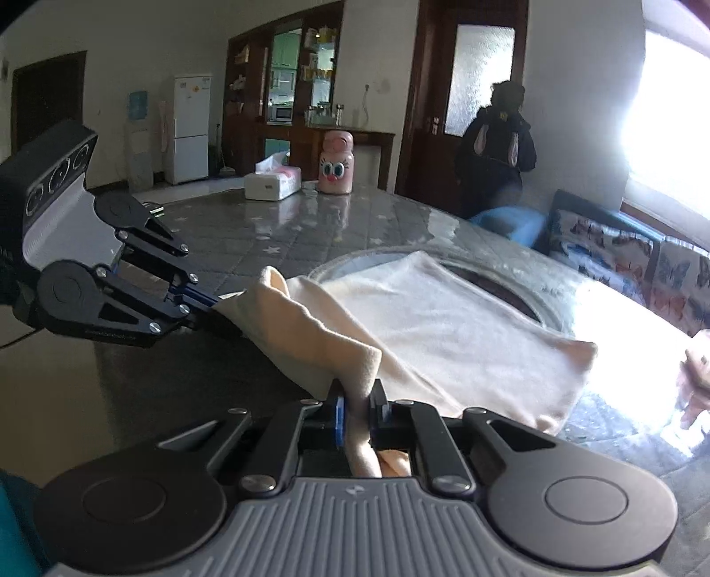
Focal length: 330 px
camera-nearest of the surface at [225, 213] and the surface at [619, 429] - the surface at [619, 429]
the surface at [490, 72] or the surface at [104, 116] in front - the surface at [490, 72]
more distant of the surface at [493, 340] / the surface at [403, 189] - the surface at [403, 189]
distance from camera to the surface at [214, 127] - 11.9 ft
